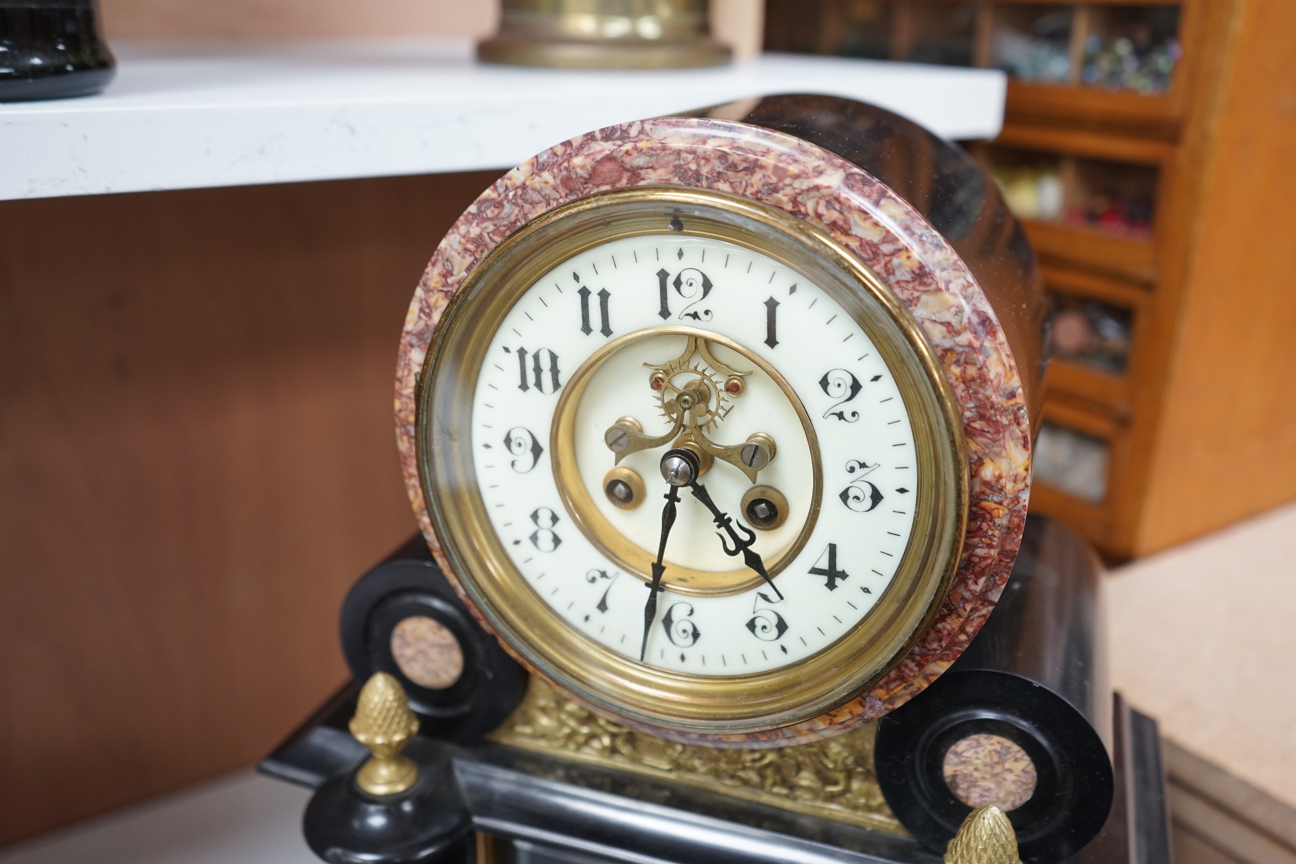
Q: Find the real distance, not the image one, between the marble clock case at pixel (884,231) and the brass bezel ring at pixel (543,622). I need it in inches.
A: 6.2 inches
Q: Let me know the depth of the brass bezel ring. I need it in inches.
A: 17.9 inches
Q: Compute the depth of the clock glass cover in camera coordinates. I need it in inches.
A: 16.6 inches
Q: Which is farther out, the gilt brass frieze or the marble clock case at pixel (884,231)?
A: The gilt brass frieze
